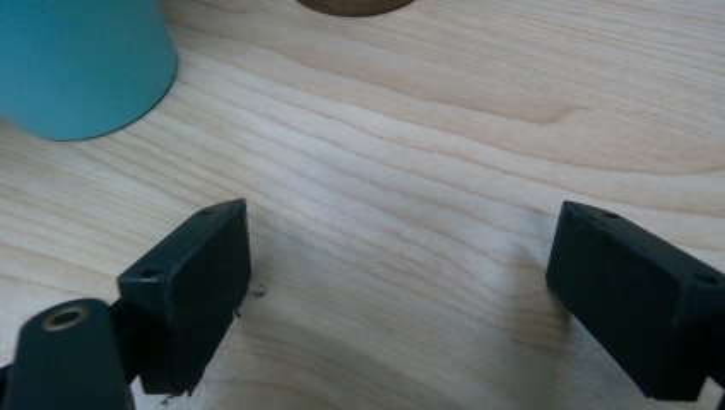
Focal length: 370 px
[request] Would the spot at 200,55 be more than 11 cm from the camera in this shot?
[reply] yes
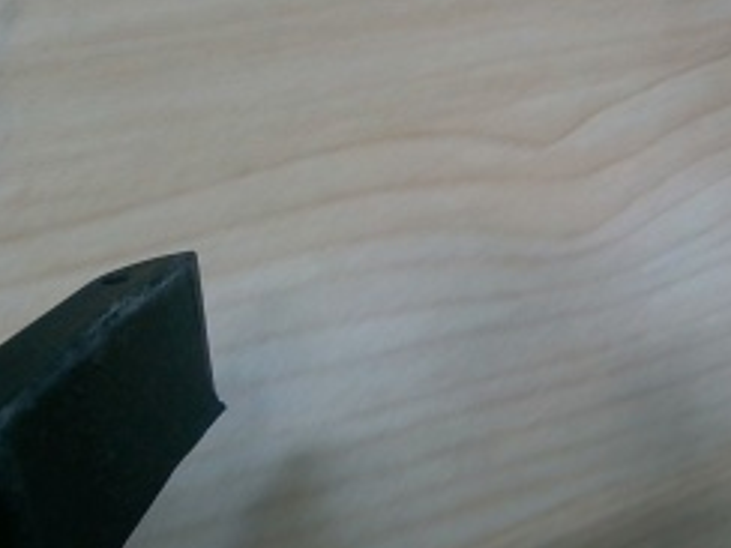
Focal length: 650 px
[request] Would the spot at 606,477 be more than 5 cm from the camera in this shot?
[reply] yes
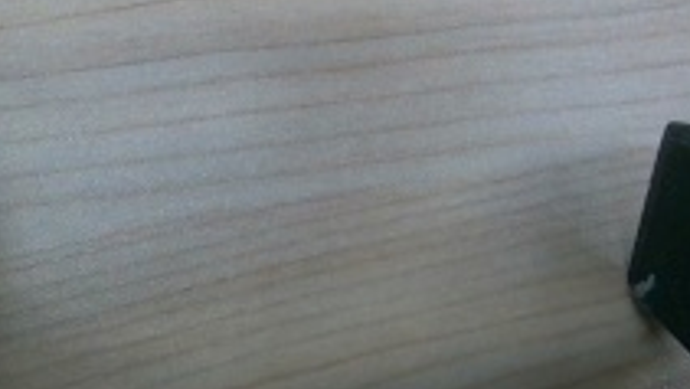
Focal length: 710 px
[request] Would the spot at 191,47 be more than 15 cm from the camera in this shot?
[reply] no
